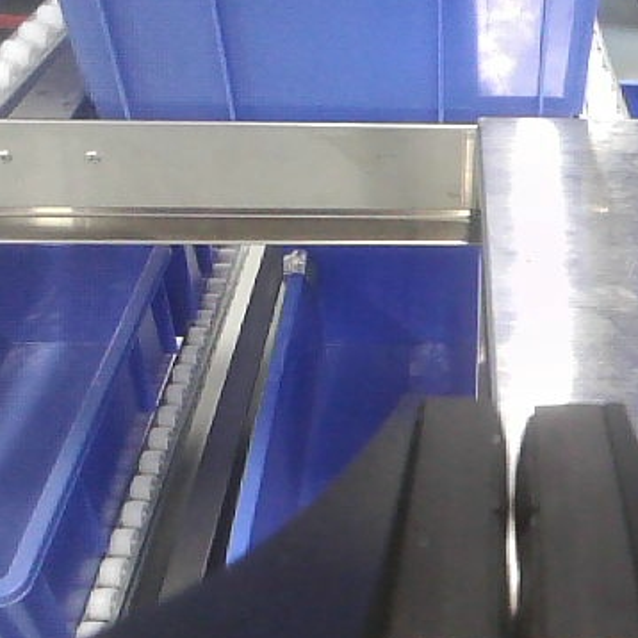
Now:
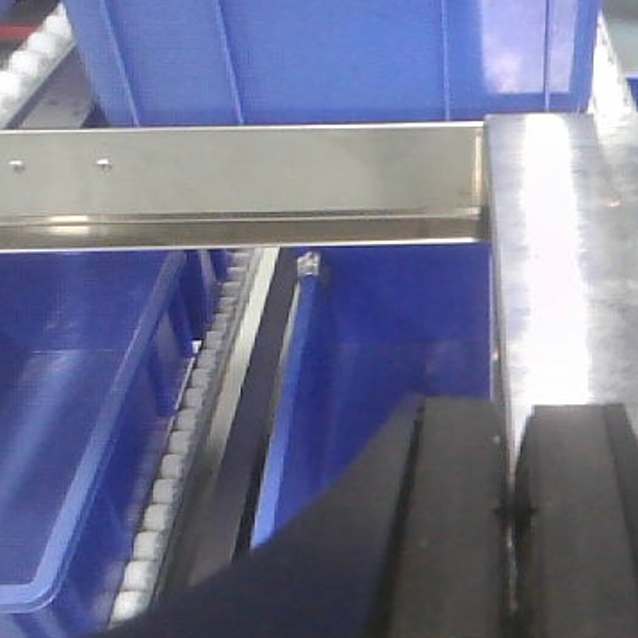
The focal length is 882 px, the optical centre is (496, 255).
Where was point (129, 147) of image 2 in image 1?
[118, 139]
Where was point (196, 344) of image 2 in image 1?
[179, 340]
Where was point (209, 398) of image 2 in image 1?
[190, 394]
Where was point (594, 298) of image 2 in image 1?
[583, 304]
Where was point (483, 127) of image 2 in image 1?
[476, 129]
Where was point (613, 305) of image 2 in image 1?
[603, 312]
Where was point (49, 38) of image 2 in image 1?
[40, 27]
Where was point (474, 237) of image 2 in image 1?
[464, 240]
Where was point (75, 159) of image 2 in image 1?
[63, 150]
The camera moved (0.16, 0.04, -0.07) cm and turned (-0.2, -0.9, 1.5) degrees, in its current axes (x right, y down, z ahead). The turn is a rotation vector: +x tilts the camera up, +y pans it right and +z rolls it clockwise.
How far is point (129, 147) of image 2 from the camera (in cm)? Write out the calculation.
In image 1: (118, 139)
Lens distortion: small
With the camera's turn undone = (118, 139) rotated by (0.2, 0.9, -1.5) degrees = (131, 146)
Shift in x = 131 - 129 = 2 px, too small to triangulate
Depth ≈ 57.1 cm
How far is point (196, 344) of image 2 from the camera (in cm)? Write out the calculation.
In image 1: (179, 340)
Lens distortion: small
With the camera's turn undone = (179, 340) rotated by (0.2, 0.9, -1.5) degrees = (197, 344)
Shift in x = 197 - 196 = 1 px, too small to triangulate
Depth ≈ 117.8 cm
